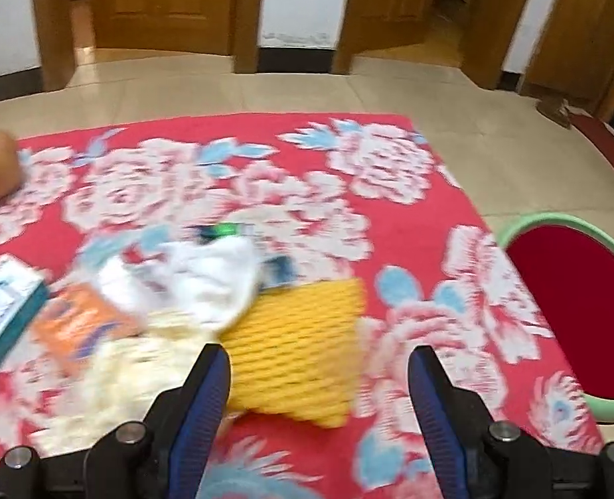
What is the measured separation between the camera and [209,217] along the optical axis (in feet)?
1.030

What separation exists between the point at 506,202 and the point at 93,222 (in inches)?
52.98

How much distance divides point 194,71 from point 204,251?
5.610 feet

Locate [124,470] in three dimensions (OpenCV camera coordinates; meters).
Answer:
(-0.035, 0.042, 0.064)

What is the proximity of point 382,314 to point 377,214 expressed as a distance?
0.101 meters

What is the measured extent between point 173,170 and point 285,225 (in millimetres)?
119

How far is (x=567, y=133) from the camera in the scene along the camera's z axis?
73.17 inches

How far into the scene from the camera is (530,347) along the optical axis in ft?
0.874

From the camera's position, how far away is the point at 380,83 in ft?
5.891

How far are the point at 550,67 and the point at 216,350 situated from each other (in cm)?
258.0

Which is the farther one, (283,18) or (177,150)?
(283,18)

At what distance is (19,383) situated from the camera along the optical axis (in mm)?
199

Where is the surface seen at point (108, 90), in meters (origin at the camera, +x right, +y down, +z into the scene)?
(-0.849, -0.672, 1.495)

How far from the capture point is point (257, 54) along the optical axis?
1642mm

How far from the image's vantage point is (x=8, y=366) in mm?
204

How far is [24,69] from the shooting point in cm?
135.5

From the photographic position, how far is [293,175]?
36.2 centimetres

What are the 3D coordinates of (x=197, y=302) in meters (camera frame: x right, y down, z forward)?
(-0.056, 0.027, 0.201)

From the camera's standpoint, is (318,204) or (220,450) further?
(318,204)

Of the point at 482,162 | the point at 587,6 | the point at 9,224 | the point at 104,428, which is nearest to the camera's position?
the point at 104,428

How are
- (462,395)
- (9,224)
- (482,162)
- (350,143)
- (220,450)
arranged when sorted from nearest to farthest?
(462,395), (220,450), (9,224), (350,143), (482,162)

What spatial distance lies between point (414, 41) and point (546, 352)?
251.6 centimetres

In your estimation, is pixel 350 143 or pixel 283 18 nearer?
pixel 350 143
